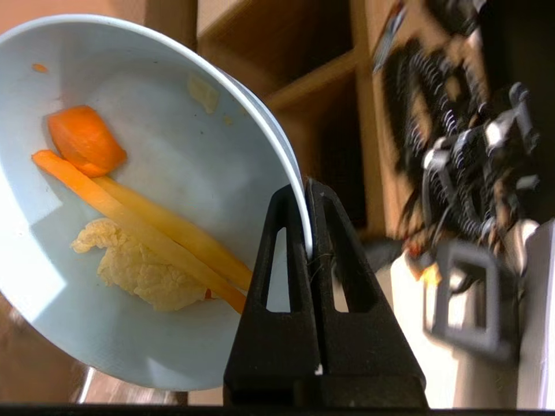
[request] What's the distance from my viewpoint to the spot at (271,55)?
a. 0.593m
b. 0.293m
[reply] a.
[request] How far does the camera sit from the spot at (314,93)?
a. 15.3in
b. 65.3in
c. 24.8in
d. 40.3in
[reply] a.
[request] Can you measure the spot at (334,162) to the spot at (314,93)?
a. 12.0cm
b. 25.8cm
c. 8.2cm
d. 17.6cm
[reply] a.
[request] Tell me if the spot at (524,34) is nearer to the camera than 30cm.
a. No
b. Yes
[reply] a.
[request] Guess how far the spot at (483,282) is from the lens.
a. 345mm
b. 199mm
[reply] a.
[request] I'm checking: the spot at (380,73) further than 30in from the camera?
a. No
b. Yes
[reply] a.
